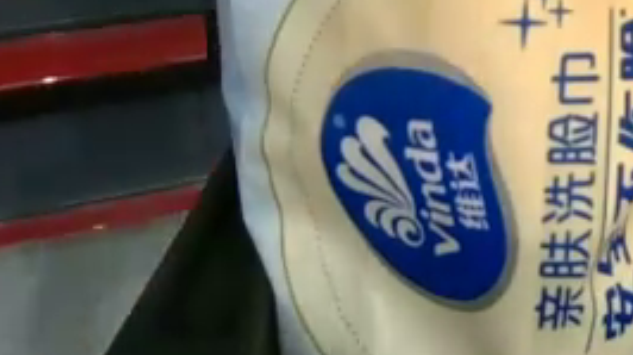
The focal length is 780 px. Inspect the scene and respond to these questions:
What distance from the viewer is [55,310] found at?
0.981m

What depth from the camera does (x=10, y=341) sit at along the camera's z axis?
973 millimetres

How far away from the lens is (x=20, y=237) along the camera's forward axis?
93.8 centimetres

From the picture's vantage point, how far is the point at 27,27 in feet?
1.906

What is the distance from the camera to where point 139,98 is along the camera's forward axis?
3.108ft

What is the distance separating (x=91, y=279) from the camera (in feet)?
3.240

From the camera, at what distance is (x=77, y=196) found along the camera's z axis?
3.038 ft

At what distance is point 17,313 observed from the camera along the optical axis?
977 mm

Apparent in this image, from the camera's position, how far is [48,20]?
58.3 centimetres
